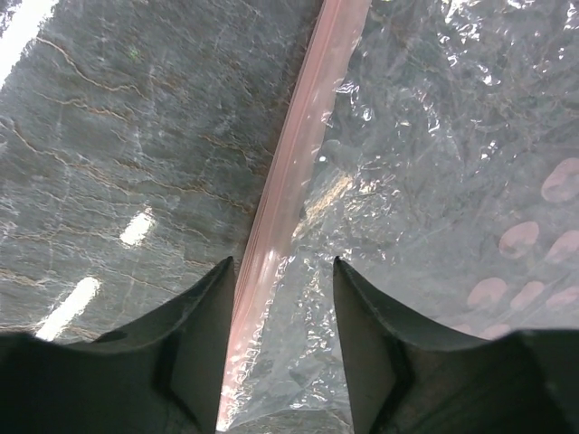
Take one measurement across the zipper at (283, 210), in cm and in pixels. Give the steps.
Physical span ~ 1.9 cm
Edge pixels: (260, 203), (299, 215)
Apparent span = sqrt((299 - 260)**2 + (215 - 203)**2) = 41 px
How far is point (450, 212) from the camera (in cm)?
18.5
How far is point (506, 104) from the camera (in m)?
0.161
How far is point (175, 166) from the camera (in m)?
0.137
